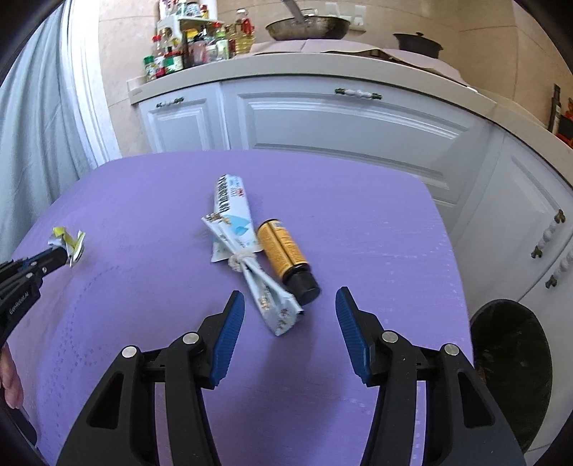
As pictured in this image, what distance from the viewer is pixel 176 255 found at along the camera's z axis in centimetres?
18.1

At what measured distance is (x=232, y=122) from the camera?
23.42 inches

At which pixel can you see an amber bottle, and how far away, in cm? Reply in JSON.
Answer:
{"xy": [287, 258], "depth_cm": 15.1}

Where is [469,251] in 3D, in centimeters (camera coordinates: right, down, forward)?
(55.0, 3.3, 50.6)

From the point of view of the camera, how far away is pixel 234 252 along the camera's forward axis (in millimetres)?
163

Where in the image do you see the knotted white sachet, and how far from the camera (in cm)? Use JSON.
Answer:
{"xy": [244, 251], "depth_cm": 16.6}

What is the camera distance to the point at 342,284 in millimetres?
158

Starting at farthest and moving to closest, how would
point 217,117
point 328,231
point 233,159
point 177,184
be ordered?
point 217,117 → point 233,159 → point 177,184 → point 328,231

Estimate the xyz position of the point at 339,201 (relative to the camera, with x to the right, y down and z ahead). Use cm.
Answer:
(5.4, -4.3, 23.2)

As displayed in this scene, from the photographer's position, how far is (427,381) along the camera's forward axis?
60 mm

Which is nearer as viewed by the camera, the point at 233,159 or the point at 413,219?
the point at 413,219

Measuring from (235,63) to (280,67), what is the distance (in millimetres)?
128

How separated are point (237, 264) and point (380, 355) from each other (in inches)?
4.55

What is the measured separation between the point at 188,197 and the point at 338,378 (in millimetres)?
246

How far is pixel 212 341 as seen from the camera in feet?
0.249

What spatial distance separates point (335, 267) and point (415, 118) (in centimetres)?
53.4

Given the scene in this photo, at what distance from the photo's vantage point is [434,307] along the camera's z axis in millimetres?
137

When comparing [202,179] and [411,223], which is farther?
[202,179]

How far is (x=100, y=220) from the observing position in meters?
0.228
